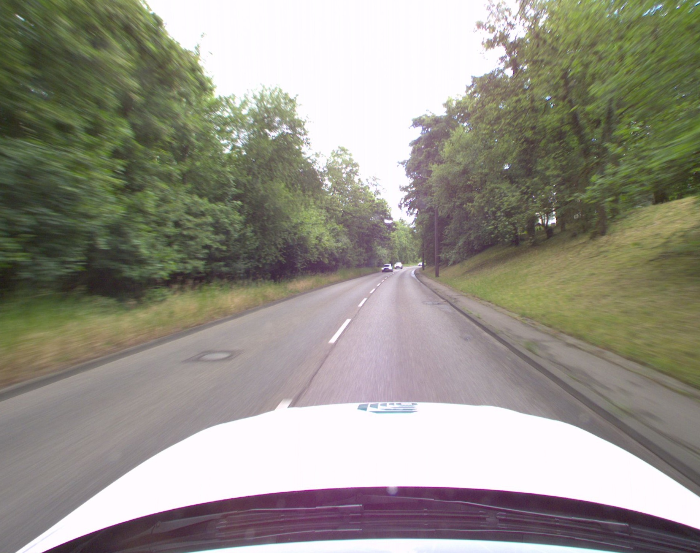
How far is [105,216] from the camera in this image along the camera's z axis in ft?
26.8

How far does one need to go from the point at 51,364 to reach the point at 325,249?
74.2 ft

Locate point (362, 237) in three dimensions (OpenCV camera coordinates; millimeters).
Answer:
(2336, -6524, 61413)

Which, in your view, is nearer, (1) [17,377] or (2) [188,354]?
(1) [17,377]

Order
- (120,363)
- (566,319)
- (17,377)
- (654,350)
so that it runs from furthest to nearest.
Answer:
(566,319), (120,363), (17,377), (654,350)

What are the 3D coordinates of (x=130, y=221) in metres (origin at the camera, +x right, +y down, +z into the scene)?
(-5.39, -1.38, 9.66)

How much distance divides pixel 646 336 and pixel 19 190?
34.1 ft

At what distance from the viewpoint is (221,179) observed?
47.9ft

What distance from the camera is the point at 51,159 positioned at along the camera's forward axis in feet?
21.3

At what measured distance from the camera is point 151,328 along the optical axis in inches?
302

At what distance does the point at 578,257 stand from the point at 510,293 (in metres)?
4.05

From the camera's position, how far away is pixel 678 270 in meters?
7.58

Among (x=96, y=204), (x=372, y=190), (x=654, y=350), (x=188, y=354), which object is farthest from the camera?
(x=372, y=190)

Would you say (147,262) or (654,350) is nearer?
(654,350)

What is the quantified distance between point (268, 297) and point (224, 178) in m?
4.90

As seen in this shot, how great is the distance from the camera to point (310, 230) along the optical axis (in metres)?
21.5

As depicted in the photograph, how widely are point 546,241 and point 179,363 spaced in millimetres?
22781

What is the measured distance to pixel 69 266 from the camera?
797 centimetres

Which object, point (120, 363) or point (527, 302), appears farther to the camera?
point (527, 302)

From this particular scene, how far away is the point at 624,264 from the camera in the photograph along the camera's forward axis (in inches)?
388

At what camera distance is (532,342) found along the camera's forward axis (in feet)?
19.1

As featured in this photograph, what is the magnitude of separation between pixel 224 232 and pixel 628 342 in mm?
13042

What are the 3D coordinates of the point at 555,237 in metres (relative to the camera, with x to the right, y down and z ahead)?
(13.48, -2.55, 22.89)
